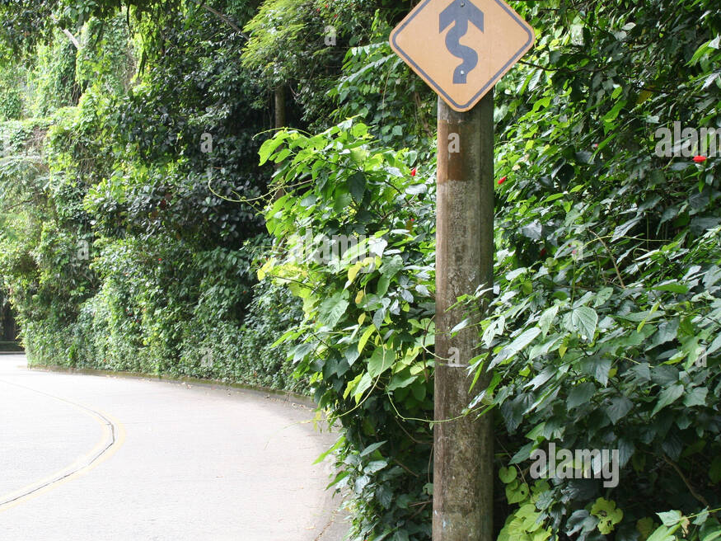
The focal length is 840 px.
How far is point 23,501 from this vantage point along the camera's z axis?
7148mm

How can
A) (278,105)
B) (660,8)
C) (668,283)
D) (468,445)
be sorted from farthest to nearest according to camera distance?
(278,105) > (660,8) > (468,445) > (668,283)

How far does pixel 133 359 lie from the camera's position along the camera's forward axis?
24.0m

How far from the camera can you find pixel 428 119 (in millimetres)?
10416

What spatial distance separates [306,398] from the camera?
48.5 feet

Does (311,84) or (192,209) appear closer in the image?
(311,84)

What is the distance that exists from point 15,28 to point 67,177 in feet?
38.0

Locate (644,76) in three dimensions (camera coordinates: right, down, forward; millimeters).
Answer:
(1602, -1094, 4843)

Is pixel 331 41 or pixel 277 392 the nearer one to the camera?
pixel 331 41

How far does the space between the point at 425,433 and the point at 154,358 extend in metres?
19.0

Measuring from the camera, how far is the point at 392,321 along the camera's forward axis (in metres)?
4.19

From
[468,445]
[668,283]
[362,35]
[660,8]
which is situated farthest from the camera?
[362,35]

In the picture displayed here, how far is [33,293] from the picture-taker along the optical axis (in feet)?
103

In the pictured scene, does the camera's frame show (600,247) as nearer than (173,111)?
Yes

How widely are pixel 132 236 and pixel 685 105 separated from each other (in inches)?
699

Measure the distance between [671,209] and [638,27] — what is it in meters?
1.23

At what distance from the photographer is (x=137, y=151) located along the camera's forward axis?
17.7 metres

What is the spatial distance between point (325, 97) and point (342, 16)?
1.25m

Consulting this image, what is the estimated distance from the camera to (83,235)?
90.1 feet

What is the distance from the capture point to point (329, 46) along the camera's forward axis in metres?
13.4

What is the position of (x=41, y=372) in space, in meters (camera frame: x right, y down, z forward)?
(-10.91, 3.48, 28.39)

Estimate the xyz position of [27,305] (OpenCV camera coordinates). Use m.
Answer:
(-12.76, 1.34, 31.86)

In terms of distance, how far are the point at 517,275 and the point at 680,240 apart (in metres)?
0.83
